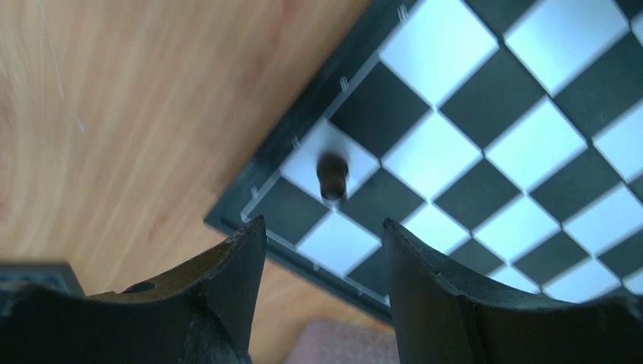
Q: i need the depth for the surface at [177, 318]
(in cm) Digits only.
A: 5.8
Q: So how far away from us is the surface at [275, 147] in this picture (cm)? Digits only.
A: 15.6
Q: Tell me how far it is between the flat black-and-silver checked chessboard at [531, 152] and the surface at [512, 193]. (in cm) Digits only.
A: 2.4
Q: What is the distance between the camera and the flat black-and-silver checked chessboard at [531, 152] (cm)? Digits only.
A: 15.8
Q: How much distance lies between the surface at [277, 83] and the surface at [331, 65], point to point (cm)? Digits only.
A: 3.6
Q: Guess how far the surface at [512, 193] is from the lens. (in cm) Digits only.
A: 17.0
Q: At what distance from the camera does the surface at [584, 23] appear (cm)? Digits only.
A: 12.9
